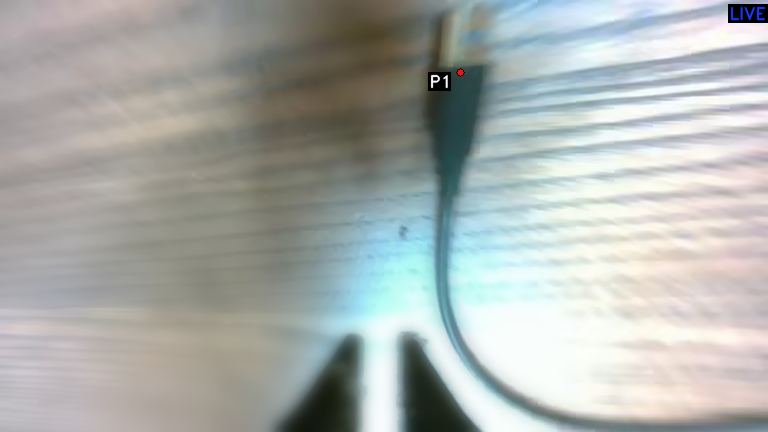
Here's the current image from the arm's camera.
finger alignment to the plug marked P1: 21 mm to the right; 61 mm up
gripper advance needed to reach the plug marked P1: 43 mm
